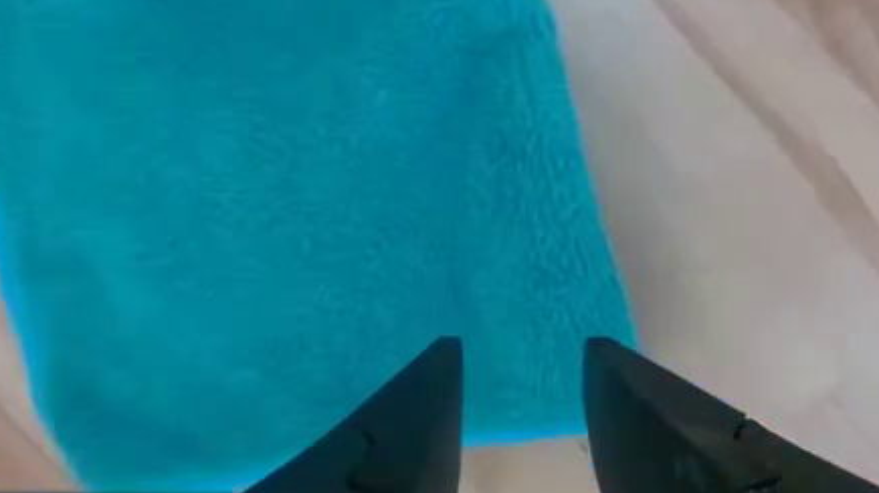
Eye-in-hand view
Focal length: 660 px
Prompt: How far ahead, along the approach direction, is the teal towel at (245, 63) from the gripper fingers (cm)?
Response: ~6.8cm

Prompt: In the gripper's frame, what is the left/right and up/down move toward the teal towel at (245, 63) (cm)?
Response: left: 6.3cm, then up: 4.2cm

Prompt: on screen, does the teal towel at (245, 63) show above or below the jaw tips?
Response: above

